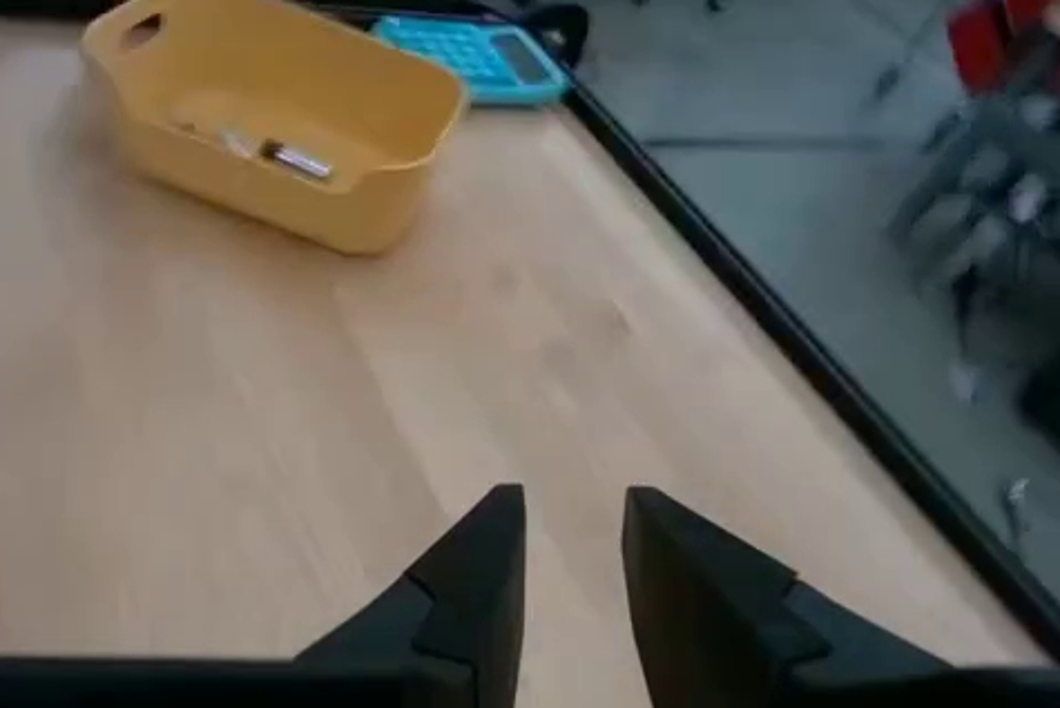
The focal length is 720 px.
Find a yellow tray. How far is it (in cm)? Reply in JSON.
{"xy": [235, 70], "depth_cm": 49.4}
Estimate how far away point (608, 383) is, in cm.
43.6
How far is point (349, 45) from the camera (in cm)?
49.2
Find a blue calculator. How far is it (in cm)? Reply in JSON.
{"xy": [489, 52], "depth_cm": 63.1}
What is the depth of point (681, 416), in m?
0.436
